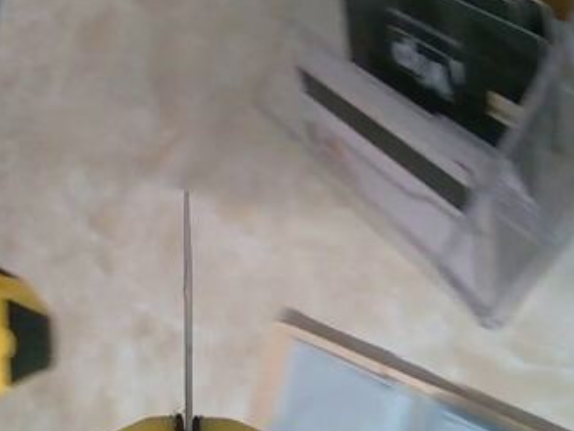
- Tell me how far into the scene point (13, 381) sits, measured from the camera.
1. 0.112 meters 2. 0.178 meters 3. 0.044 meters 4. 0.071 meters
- 2.
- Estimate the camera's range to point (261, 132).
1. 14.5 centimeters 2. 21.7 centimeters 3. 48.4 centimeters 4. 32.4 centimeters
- 4.
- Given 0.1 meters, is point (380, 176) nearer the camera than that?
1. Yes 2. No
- 2.
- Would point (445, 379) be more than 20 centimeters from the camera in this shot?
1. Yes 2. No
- 1.
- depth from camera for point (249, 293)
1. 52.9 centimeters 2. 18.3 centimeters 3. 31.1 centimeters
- 3.
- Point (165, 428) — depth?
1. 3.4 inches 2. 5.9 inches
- 1.
